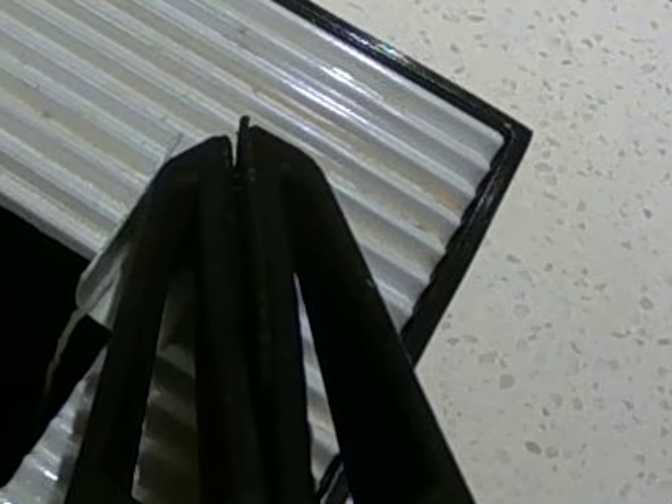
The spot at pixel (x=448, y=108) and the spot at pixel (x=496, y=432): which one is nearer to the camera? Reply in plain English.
Between the spot at pixel (x=448, y=108) and the spot at pixel (x=496, y=432), the one more in the foreground is the spot at pixel (x=448, y=108).

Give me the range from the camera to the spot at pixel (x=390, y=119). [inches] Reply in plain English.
The depth of the spot at pixel (x=390, y=119) is 5.7 inches.

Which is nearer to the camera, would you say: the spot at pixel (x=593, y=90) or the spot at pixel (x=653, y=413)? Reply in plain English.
The nearer to the camera, of the spot at pixel (x=593, y=90) and the spot at pixel (x=653, y=413), is the spot at pixel (x=653, y=413).

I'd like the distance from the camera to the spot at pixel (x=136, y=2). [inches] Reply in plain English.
The camera sees the spot at pixel (x=136, y=2) at a depth of 5.5 inches.

